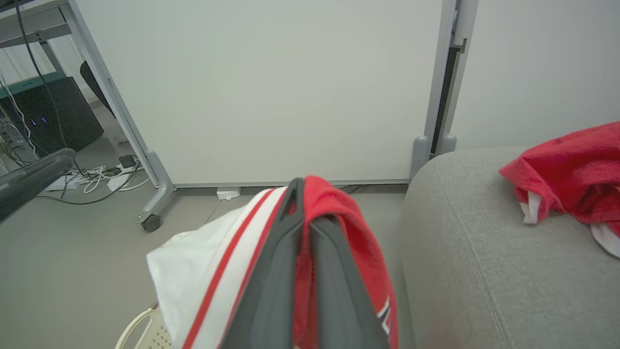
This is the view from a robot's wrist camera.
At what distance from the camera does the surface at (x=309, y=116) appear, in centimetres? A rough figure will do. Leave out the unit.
72

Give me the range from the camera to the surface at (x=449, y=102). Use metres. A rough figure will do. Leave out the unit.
0.64

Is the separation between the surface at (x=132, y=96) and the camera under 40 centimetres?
No.

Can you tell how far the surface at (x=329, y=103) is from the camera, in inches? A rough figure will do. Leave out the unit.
27

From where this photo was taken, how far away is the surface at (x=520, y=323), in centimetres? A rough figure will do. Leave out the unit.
20

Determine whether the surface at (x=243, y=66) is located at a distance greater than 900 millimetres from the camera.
No.

